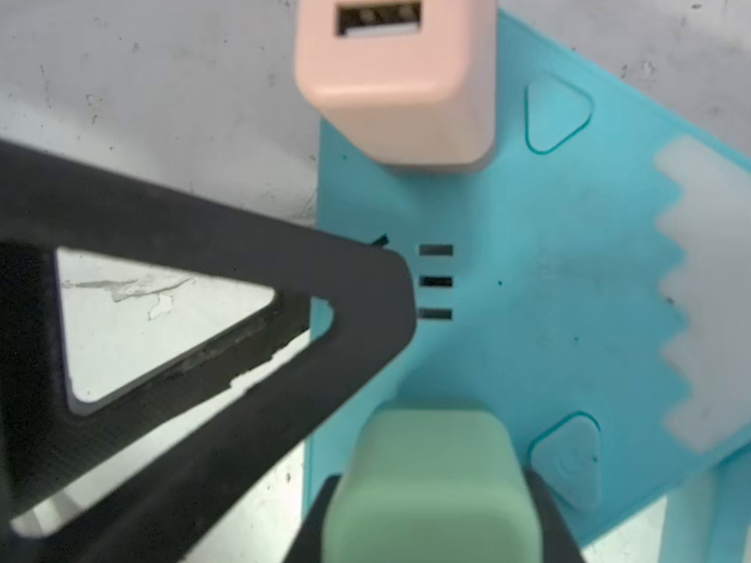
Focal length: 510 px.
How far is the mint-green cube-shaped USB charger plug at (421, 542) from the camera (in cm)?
6.1
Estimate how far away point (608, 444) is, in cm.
9.9
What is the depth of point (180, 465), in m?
0.07
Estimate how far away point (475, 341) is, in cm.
10.4
